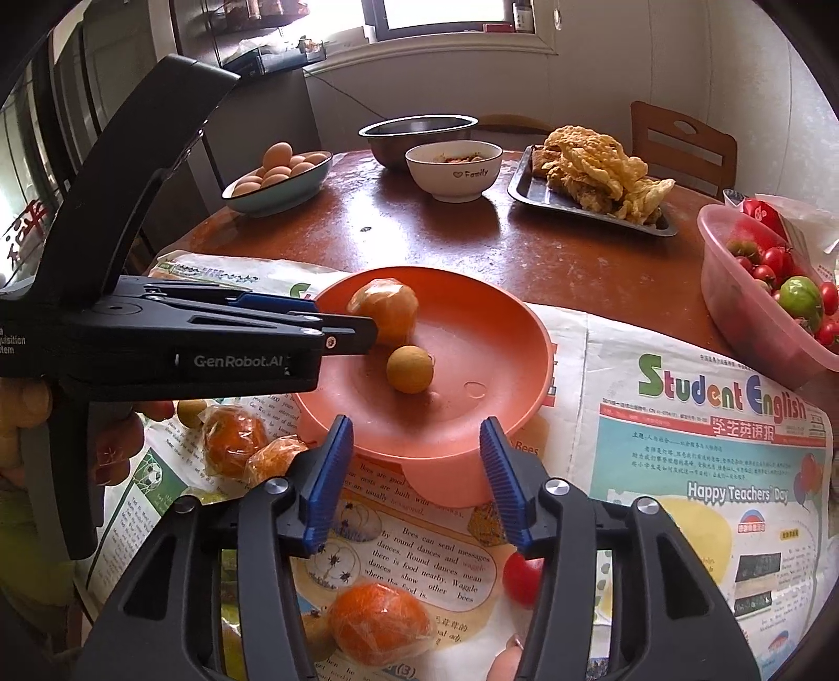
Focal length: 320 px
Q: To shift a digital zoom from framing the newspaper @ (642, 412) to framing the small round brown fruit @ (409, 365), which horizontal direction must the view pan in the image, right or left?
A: left
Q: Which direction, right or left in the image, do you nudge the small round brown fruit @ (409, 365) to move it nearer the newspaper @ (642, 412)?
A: right
